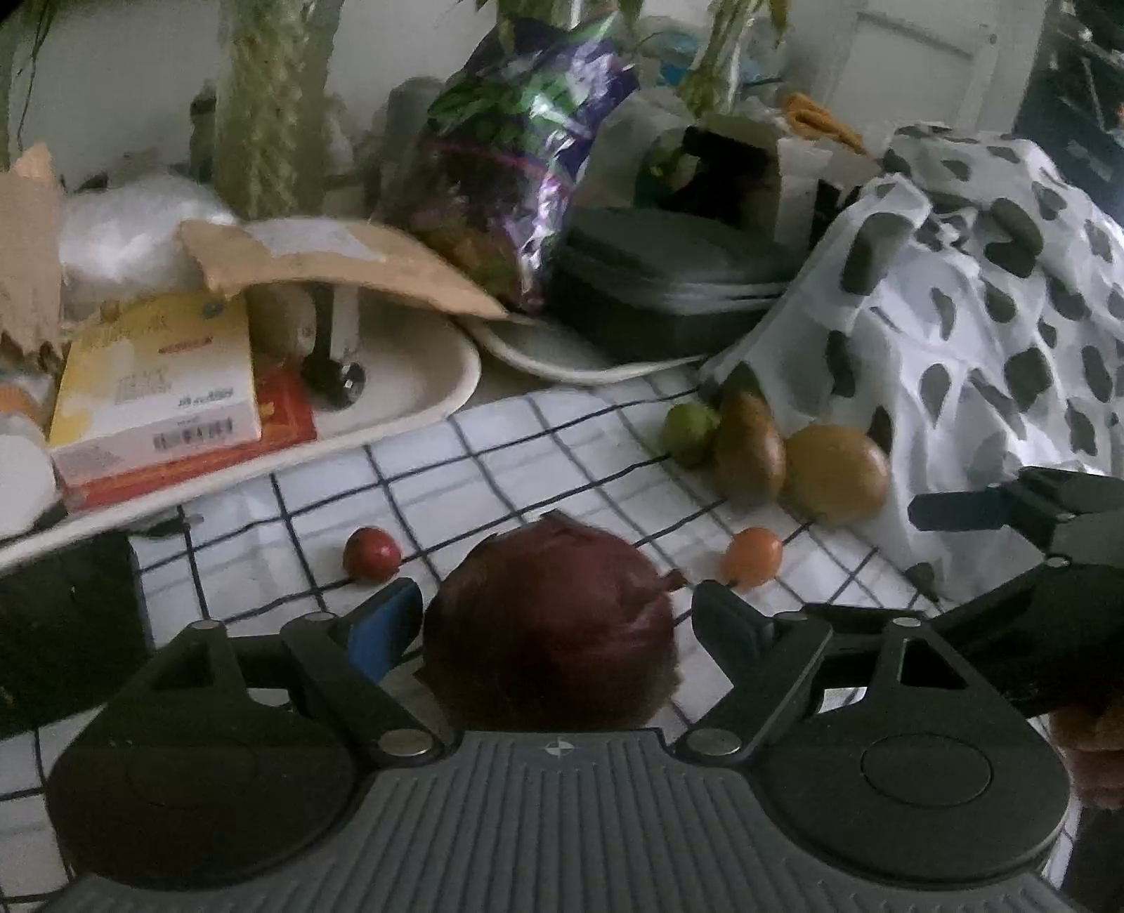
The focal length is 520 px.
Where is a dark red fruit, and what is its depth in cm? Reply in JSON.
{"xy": [556, 626], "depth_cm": 11.4}
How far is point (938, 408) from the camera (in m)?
0.283
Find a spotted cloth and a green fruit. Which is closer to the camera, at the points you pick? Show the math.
Spotted cloth: at (984, 296), depth ~ 32.8 cm
Green fruit: at (689, 432), depth ~ 27.3 cm
Depths: 27.3 < 32.8
Closer to the camera: green fruit
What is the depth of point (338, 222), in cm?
25.8
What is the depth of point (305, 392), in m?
0.248
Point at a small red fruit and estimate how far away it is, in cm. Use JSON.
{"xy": [371, 553], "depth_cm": 18.6}
